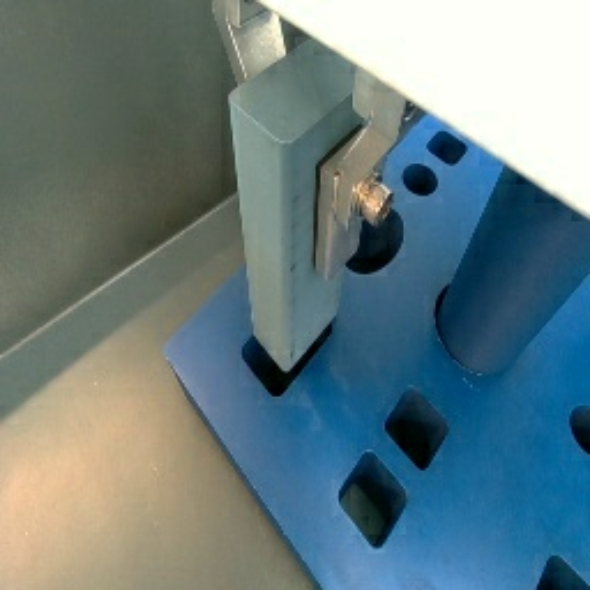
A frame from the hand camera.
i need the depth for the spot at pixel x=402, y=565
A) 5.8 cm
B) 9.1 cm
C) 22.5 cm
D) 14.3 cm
D
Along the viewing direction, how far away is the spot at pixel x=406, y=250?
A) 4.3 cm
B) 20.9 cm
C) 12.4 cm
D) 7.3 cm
B
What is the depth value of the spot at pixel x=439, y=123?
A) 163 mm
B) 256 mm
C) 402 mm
B
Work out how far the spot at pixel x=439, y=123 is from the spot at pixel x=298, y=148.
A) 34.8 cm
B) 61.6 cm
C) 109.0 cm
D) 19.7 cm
D
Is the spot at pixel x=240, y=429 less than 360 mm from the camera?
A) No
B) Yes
B
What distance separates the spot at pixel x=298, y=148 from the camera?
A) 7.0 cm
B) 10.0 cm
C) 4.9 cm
B
